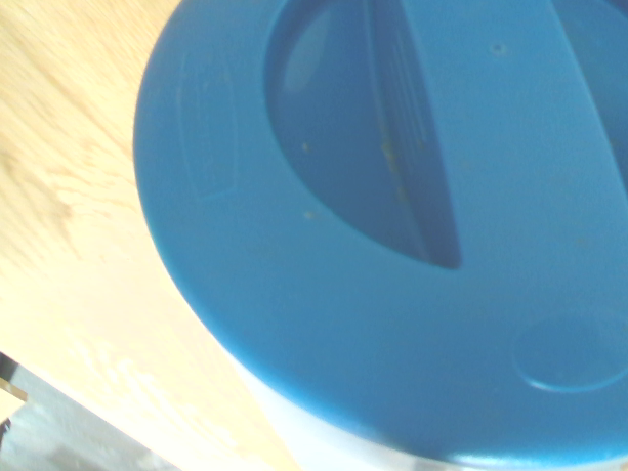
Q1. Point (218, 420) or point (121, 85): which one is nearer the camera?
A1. Should be point (121, 85).

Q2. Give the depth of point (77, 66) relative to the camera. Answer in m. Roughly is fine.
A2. Point (77, 66) sits about 0.32 m away.

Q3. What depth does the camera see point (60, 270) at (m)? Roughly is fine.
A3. Looks like 0.38 m.

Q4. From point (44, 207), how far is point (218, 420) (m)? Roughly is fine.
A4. Just about 0.20 m.

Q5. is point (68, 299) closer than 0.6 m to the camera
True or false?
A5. true

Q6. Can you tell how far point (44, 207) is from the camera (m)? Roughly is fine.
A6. The depth is 0.36 m.

